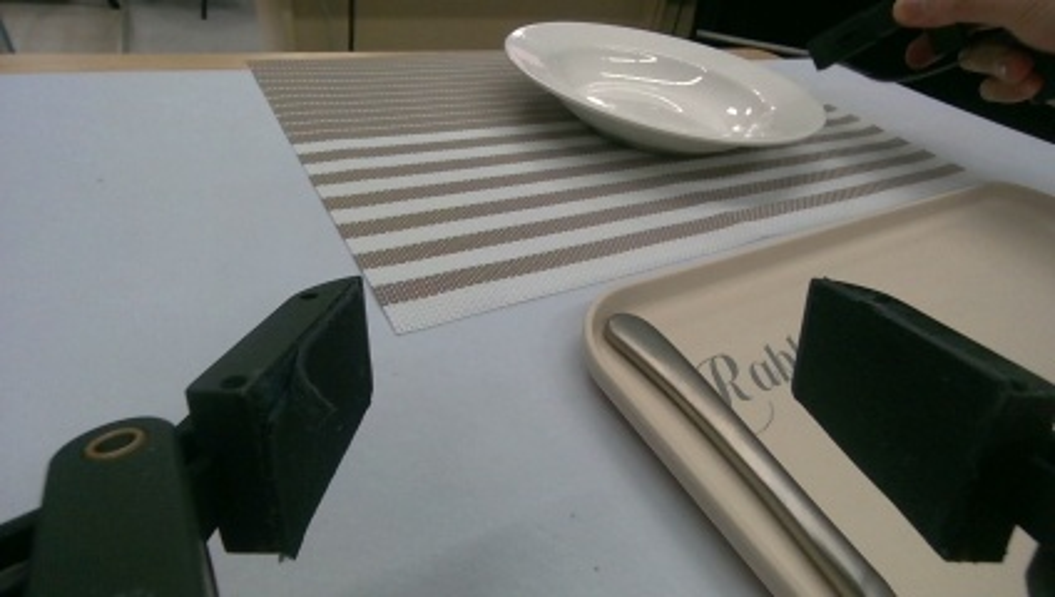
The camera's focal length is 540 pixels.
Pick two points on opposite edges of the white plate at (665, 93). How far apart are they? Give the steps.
True size ~ 19.0 cm
Opposite edges: (508, 54), (814, 131)
Size in the image = sqrt((814 - 508)**2 + (131 - 54)**2) = 316 px
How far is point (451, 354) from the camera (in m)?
0.184
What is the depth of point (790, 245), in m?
0.254
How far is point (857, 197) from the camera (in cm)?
33.9
